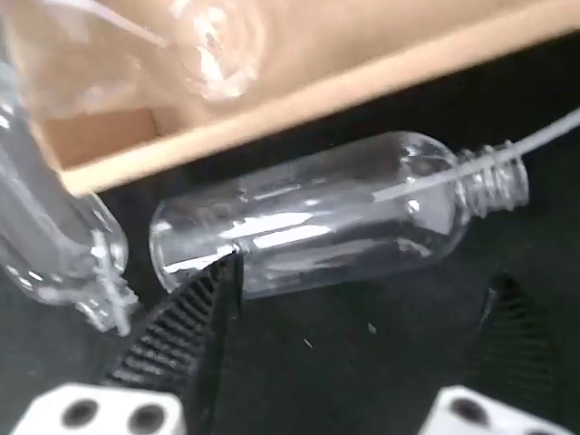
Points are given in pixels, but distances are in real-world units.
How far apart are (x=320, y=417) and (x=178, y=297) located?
0.111 metres

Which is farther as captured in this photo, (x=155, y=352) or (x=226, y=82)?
(x=226, y=82)

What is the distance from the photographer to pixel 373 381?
0.560 feet

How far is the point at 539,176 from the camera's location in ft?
0.430

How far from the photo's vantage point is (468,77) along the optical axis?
0.420 ft

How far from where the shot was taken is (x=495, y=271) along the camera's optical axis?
14.4cm

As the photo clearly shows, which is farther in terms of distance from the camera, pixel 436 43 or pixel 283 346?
pixel 283 346

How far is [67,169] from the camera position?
0.122m

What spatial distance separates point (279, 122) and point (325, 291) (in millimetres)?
84

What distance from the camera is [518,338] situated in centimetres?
9.1

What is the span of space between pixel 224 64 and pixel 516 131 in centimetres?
9.9

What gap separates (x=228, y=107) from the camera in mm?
152

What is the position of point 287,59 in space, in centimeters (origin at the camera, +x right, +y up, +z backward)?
(0.1, 5.2, -14.0)

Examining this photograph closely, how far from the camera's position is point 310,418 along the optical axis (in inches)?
7.28

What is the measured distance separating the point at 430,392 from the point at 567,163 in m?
0.100

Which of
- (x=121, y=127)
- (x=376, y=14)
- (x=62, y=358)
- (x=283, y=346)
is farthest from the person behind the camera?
(x=62, y=358)

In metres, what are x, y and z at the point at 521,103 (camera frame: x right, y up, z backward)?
(0.073, 0.034, -0.127)
